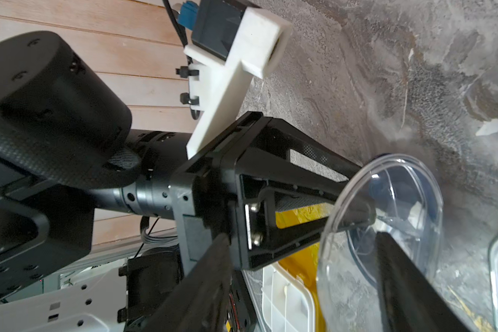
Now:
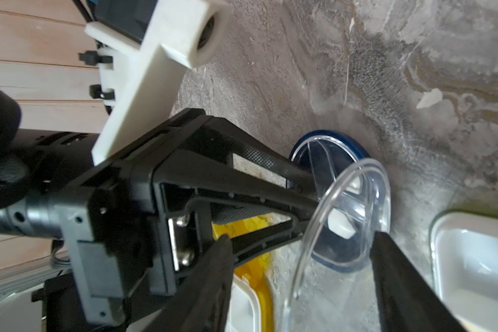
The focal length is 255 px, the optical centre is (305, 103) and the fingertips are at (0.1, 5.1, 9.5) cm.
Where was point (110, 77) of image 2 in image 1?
[196, 86]
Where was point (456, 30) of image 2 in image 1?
out of view
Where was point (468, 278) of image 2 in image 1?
out of view
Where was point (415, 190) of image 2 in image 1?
[473, 211]
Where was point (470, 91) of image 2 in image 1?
out of view
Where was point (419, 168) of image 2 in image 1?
[478, 191]
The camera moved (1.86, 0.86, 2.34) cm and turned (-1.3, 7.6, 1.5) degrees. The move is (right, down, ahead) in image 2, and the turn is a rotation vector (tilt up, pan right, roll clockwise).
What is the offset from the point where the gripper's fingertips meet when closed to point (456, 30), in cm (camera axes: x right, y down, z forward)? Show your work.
Same point in image 1: out of view, so can't triangulate
Depth by eye ~ 11.5 cm
Right of the camera ~ 6.8 cm
Down from the camera ~ -3.1 cm
From the fingertips = (right, down, depth) - fingertips = (6.8, -3.1, 11.5) - (0.1, 5.1, 9.5) = (6.7, -8.2, 2.0) cm
Between the fingers? no
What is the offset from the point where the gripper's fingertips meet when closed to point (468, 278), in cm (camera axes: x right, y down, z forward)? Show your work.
Same point in image 1: out of view, so can't triangulate
Depth by eye ~ 11.2 cm
Right of the camera ~ 7.2 cm
Down from the camera ~ 7.2 cm
From the fingertips = (right, down, depth) - fingertips = (7.2, 7.2, 11.2) - (0.1, 5.1, 9.5) = (7.1, 2.1, 1.7) cm
Between the fingers? no
